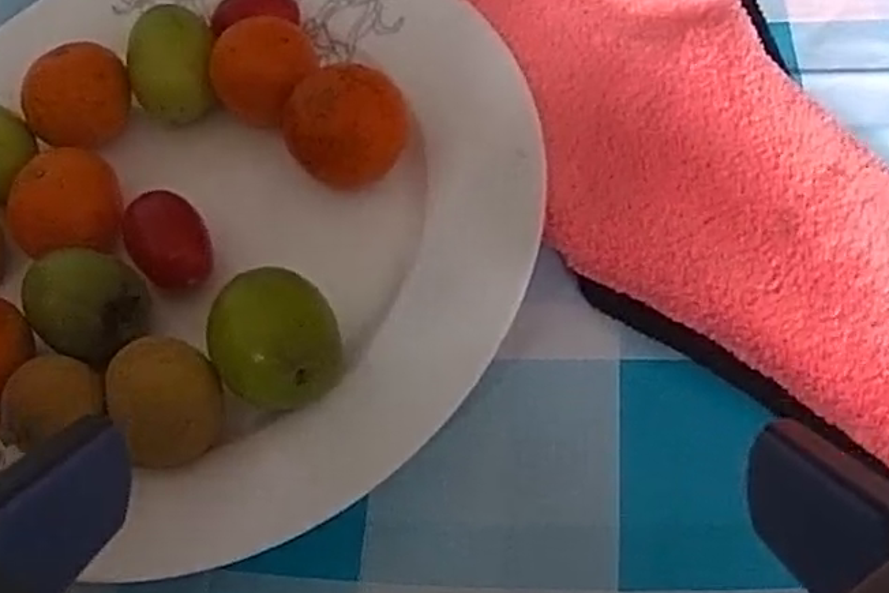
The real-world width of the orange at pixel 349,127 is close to 3 centimetres.
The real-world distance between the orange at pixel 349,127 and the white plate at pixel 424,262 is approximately 4 centimetres.
